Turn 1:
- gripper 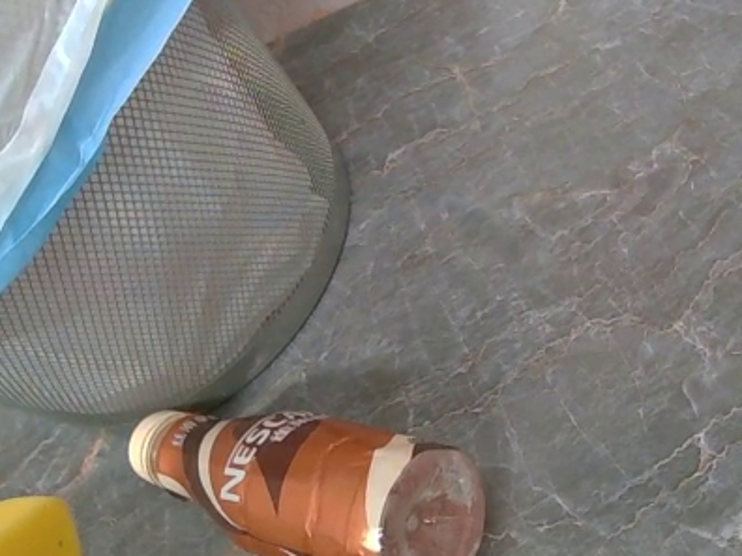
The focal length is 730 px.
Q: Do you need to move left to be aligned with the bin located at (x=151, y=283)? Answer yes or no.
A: Yes
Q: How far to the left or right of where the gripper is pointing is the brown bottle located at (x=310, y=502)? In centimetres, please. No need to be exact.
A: left 4
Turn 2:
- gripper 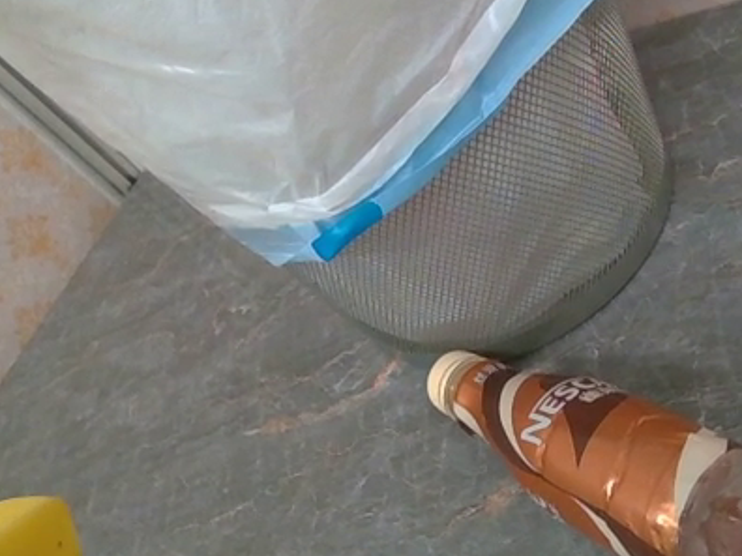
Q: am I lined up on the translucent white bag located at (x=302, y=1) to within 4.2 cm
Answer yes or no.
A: No
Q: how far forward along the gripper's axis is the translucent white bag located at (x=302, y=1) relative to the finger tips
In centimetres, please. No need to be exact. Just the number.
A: 15
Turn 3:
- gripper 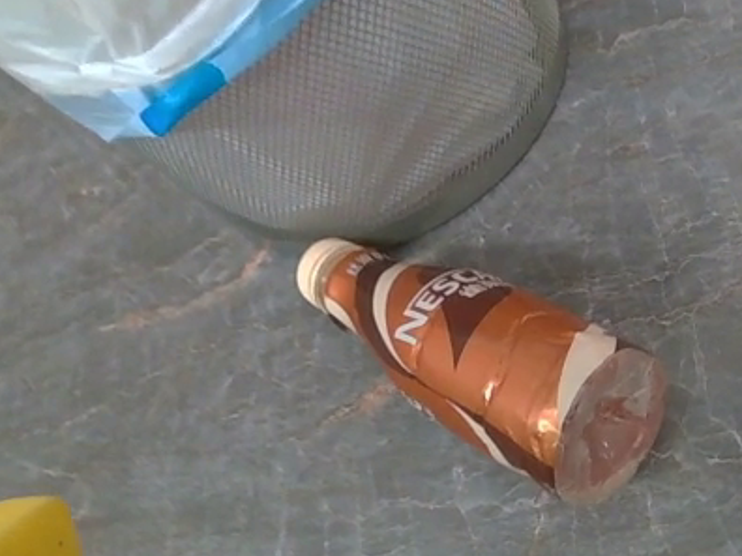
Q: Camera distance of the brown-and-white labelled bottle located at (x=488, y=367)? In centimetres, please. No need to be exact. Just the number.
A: 22
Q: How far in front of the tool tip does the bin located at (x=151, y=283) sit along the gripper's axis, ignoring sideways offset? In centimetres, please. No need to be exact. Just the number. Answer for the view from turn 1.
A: 18
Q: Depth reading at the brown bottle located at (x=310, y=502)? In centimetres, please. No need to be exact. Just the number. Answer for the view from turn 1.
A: 23
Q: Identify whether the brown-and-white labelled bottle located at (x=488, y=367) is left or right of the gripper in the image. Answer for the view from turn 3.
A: right
